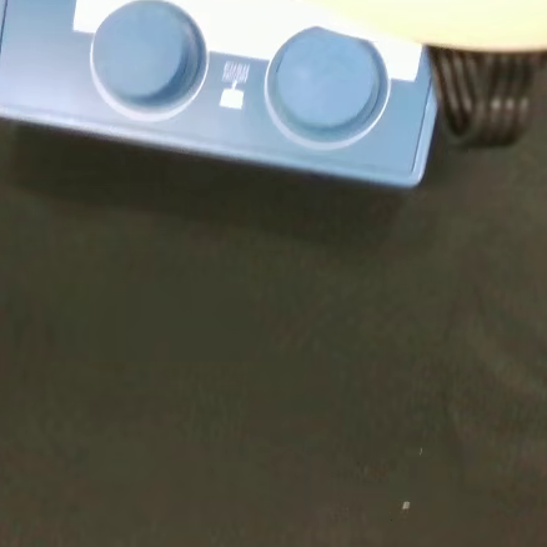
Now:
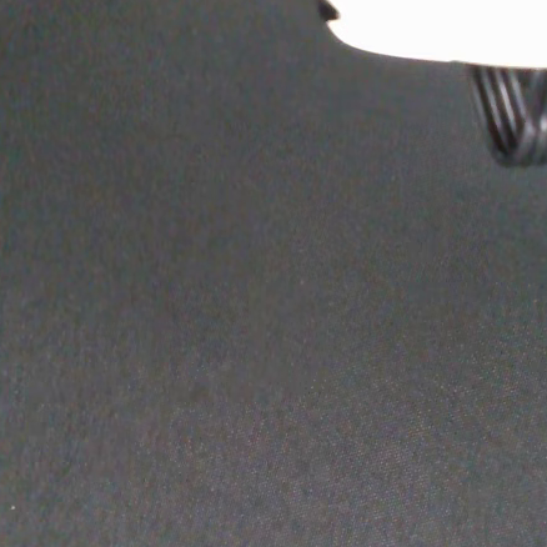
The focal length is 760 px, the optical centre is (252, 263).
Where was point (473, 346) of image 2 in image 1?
out of view
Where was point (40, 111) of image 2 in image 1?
out of view
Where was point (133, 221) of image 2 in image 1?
[6, 487]
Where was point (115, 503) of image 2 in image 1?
out of view
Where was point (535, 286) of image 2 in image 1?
[344, 510]
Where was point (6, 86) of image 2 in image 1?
out of view
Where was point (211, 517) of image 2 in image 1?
out of view
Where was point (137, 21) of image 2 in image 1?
[11, 322]
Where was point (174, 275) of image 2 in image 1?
[41, 532]
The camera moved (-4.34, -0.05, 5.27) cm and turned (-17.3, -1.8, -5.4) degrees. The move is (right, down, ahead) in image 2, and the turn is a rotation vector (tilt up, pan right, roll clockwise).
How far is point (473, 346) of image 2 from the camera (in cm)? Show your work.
Same point in image 1: out of view, so can't triangulate
Depth: about 21.2 cm
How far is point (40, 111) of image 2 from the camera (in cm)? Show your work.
Same point in image 1: out of view, so can't triangulate
Depth: about 22.2 cm
